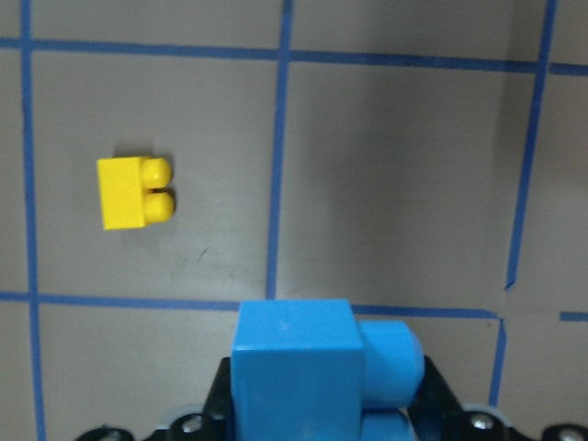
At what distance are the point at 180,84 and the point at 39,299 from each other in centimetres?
26.0

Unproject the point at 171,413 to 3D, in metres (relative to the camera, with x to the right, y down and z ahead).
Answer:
(-0.132, 0.202, 0.449)

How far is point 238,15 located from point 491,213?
304 mm

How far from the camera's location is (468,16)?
1.267ft

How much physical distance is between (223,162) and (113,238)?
0.438ft

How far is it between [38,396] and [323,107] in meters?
0.421

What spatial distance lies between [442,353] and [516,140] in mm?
224

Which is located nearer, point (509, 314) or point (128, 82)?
point (128, 82)

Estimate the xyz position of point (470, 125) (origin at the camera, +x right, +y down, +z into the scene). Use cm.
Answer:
(16.5, -9.2, 40.2)

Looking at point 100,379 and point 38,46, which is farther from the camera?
point 100,379

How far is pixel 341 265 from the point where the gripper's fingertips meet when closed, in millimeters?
267

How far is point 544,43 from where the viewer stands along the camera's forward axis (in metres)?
0.390

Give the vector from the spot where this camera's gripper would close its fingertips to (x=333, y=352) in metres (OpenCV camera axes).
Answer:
(-0.002, -0.022, -0.044)

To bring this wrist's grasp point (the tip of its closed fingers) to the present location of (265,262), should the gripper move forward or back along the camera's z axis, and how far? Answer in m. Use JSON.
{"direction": "forward", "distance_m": 0.264}

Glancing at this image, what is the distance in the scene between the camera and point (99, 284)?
42.8 cm

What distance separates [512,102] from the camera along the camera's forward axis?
0.399 meters

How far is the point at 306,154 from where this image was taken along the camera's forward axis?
16.02 inches

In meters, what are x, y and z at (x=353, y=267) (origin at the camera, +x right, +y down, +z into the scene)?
(0.057, 0.045, 0.425)

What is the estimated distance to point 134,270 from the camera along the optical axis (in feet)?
1.398

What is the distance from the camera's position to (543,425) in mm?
454

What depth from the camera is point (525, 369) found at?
44.3 cm

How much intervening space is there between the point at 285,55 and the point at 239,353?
1.099 feet

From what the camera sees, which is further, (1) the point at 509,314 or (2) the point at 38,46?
(1) the point at 509,314

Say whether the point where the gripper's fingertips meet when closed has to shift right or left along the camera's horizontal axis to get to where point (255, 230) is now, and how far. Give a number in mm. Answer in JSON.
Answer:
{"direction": "left", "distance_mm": 52}

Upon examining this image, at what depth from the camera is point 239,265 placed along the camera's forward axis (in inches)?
16.73
